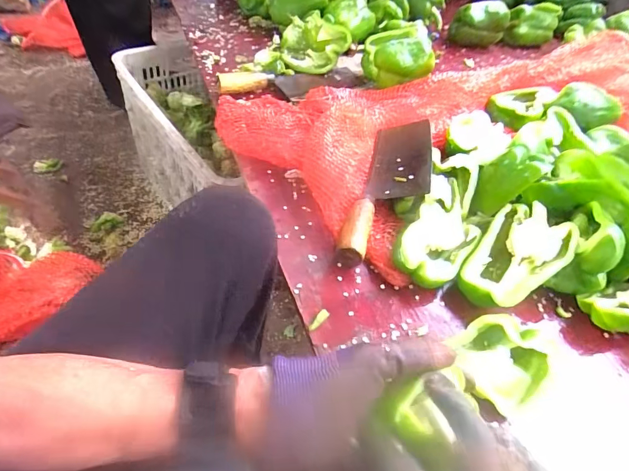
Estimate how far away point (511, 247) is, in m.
0.38
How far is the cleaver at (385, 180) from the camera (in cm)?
48.4
